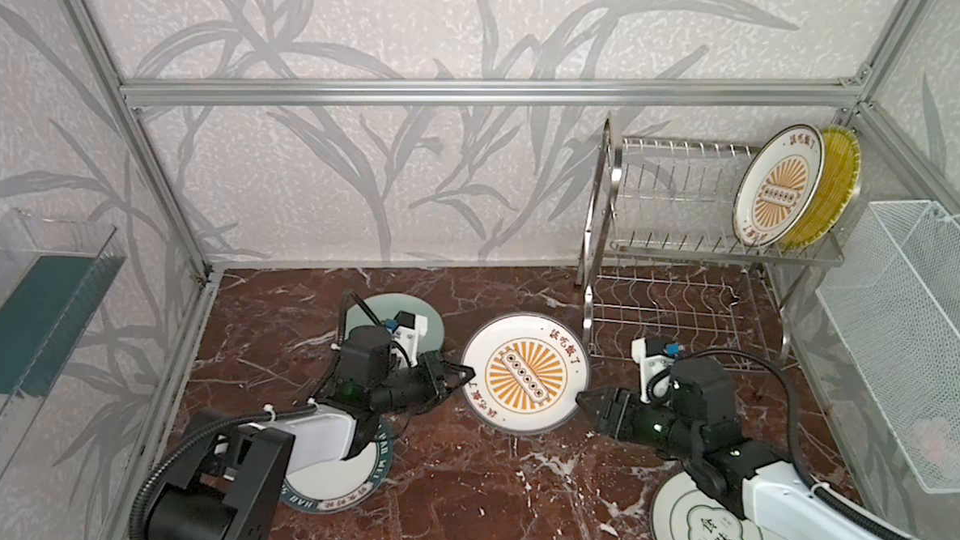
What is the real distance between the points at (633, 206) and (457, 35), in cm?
48.3
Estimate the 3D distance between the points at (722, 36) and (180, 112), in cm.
89.3
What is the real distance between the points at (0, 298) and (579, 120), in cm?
89.5
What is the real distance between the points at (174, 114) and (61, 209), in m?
0.257
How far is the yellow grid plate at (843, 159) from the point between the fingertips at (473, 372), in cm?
59.1
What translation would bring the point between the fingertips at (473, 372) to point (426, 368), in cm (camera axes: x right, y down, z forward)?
-6.6, -1.4, -8.7
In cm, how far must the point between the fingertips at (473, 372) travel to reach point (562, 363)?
13.8
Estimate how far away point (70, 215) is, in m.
0.884
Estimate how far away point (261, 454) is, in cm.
51.2
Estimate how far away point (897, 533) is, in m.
0.493
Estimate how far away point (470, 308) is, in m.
1.173
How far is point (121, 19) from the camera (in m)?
0.890
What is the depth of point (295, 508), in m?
0.897
